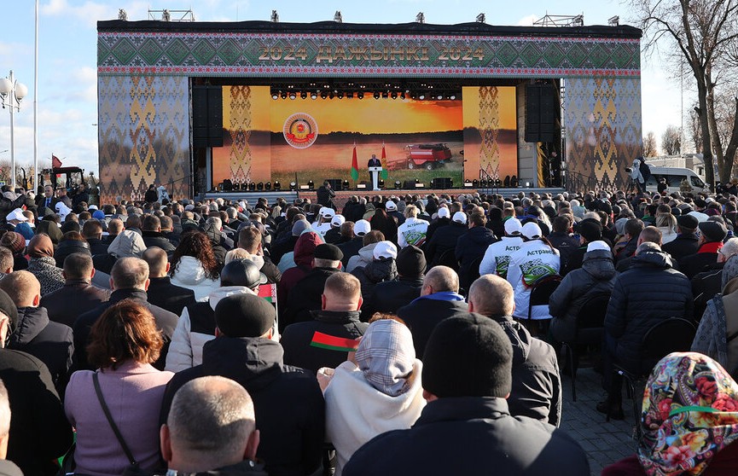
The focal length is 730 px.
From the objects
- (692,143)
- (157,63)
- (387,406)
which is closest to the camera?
(387,406)

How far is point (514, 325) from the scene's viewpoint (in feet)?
12.3

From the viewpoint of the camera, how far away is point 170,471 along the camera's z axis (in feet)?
6.55

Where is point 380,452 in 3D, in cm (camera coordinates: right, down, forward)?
(3, 60, 204)

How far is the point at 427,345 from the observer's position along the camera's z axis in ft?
7.27

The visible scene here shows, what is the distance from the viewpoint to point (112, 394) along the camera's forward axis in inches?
121

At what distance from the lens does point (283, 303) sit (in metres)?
6.59

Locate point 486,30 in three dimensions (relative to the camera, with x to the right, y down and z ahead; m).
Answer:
(4.01, -7.08, 24.89)

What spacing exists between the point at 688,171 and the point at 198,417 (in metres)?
31.5

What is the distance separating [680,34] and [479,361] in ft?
92.3

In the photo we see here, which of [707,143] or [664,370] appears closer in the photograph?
[664,370]

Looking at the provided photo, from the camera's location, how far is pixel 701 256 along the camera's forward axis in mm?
6785

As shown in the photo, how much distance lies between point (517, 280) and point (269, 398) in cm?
440

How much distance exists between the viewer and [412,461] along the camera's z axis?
196 centimetres

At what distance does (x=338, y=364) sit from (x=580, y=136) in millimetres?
23135

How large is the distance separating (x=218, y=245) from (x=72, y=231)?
1541mm

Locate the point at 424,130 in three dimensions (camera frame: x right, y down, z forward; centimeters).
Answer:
(220, -429, 2903)

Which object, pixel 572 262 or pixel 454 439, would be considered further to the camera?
pixel 572 262

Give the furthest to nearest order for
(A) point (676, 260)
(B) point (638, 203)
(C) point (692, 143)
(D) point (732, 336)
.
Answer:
(C) point (692, 143) > (B) point (638, 203) > (A) point (676, 260) > (D) point (732, 336)

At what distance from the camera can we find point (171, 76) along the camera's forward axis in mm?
23844

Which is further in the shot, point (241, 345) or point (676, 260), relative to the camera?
point (676, 260)

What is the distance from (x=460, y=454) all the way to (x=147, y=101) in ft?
77.6

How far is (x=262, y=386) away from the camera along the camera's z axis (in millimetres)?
2967
